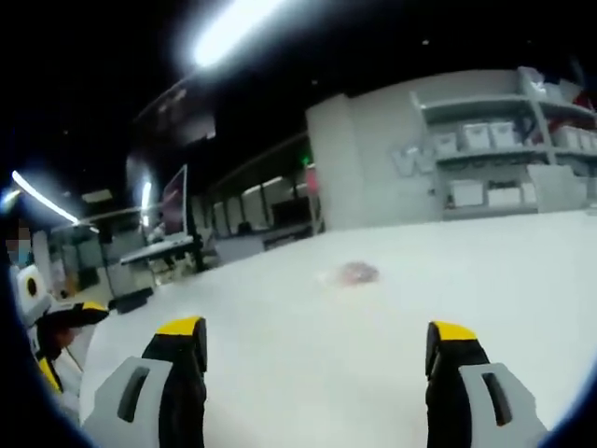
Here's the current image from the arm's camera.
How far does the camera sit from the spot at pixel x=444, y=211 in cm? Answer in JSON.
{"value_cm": 178}
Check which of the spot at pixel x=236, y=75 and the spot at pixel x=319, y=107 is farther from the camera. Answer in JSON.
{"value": "spot at pixel x=319, y=107"}
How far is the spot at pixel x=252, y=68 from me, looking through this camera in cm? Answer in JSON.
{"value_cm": 177}
